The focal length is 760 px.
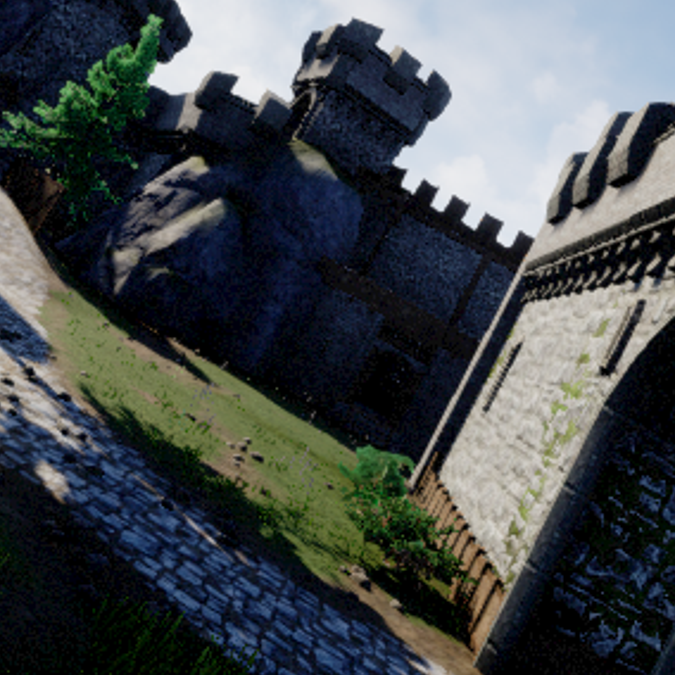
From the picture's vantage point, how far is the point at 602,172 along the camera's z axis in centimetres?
1977

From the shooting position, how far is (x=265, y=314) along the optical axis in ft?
105

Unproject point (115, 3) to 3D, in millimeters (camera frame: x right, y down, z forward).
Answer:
(-14068, -21032, 44907)

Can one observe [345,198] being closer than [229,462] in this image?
No

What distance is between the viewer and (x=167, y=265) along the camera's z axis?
3057cm

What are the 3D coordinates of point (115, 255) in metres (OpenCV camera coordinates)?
(-9.28, -3.55, 31.53)

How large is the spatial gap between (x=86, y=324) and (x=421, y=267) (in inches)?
853

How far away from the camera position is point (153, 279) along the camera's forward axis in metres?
30.2

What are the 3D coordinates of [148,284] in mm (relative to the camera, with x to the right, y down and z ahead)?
(-7474, -2256, 30044)

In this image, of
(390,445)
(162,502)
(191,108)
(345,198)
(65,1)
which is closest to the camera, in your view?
(162,502)

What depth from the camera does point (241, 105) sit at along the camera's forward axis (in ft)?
117

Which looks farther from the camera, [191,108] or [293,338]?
[191,108]

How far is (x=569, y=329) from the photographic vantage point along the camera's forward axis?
18.3 metres

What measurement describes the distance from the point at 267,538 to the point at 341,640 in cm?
272

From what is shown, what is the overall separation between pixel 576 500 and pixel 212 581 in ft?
19.5

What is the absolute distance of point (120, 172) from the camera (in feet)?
149

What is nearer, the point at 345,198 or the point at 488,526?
the point at 488,526

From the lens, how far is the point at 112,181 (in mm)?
45237

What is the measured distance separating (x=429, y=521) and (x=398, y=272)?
83.9ft

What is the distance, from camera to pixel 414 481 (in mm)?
25620

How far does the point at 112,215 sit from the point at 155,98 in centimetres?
1546

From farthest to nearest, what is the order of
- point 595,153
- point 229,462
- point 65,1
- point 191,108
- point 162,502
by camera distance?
1. point 65,1
2. point 191,108
3. point 595,153
4. point 229,462
5. point 162,502

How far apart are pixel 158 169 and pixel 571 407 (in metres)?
30.9
